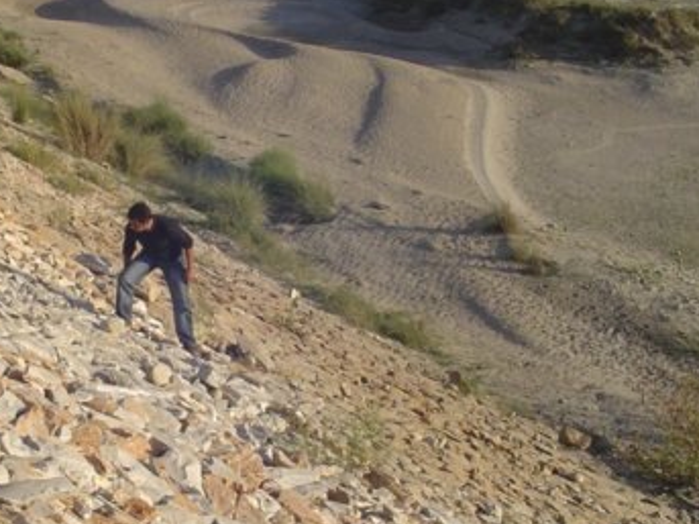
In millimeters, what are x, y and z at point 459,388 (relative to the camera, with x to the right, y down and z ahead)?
(940, 1086, 11515)

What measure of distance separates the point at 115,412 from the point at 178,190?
30.5 feet

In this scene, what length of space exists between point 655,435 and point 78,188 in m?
5.96

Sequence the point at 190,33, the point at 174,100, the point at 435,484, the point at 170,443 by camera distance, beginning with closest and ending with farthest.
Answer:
the point at 170,443
the point at 435,484
the point at 174,100
the point at 190,33

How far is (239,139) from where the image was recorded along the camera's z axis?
20.2 m

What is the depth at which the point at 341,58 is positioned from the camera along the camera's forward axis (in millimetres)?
24328

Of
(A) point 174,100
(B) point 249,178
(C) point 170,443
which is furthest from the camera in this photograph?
(A) point 174,100

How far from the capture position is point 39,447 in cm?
630

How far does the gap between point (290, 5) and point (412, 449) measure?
77.7 feet

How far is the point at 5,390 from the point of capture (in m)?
6.74

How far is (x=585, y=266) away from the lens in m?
15.7

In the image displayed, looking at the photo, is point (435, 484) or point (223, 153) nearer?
point (435, 484)

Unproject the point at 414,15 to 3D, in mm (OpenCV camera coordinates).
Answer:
(1415, -5406, 29437)

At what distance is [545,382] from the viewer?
1261cm

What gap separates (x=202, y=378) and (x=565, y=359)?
564cm

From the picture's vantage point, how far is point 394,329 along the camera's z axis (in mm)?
13139

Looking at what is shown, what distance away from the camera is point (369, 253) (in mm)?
15940

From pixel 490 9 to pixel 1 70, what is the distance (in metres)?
11.9

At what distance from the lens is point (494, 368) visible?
42.3ft

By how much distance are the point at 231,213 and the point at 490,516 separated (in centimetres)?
796

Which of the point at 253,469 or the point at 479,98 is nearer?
the point at 253,469

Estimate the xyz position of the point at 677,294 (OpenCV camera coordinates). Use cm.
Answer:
(358, 36, 1494)
